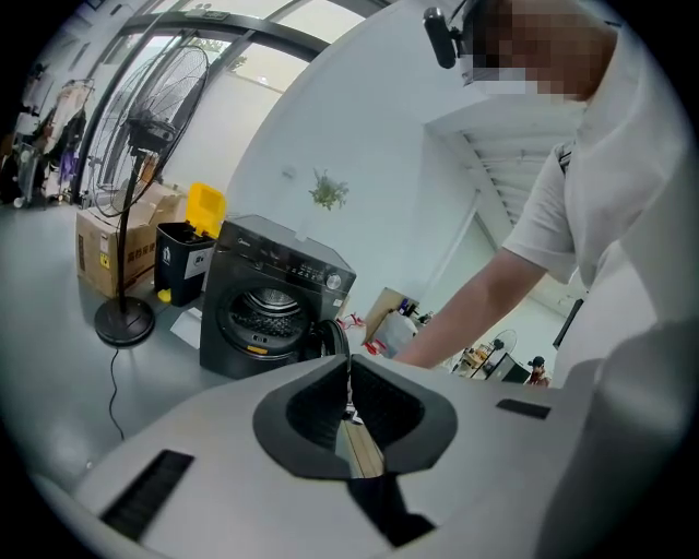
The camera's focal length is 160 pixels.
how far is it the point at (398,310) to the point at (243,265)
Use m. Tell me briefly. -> Around 1.69 metres.
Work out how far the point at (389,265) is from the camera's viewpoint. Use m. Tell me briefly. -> Depth: 1.65 metres.
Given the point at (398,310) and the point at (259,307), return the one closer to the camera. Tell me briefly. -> The point at (259,307) sits closer.
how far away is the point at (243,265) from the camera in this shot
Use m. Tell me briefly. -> 0.56 metres or so.
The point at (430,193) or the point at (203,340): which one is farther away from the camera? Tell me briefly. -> The point at (430,193) is the more distant one.
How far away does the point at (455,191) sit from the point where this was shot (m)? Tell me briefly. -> 1.62 metres, roughly.
